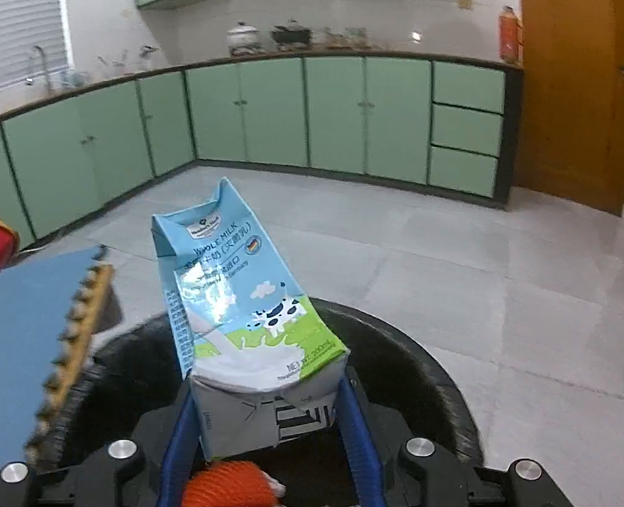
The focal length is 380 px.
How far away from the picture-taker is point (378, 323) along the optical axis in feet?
1.142

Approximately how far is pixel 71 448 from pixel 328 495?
0.952ft

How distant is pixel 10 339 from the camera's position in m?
0.335

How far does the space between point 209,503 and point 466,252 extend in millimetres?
1421

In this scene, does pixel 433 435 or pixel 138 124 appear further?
pixel 138 124

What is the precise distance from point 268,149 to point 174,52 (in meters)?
1.474

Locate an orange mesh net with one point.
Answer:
[230, 491]

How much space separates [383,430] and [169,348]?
291mm

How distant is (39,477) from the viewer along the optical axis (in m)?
0.055

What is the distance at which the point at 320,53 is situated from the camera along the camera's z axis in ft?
6.240

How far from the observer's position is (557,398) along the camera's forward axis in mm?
826

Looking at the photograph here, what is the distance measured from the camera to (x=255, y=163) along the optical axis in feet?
8.052

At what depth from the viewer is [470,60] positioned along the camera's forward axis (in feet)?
5.148

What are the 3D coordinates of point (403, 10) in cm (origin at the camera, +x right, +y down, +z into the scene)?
(62.9, -157.5, 201.4)

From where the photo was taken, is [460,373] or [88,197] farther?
[88,197]

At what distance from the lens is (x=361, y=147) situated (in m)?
2.073

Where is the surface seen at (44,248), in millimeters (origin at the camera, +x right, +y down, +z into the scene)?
(-1427, -52, 1648)

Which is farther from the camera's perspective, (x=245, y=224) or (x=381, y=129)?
(x=381, y=129)

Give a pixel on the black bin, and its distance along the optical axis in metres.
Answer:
(422, 371), 0.295 metres

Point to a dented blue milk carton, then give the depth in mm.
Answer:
(234,304), 145 mm
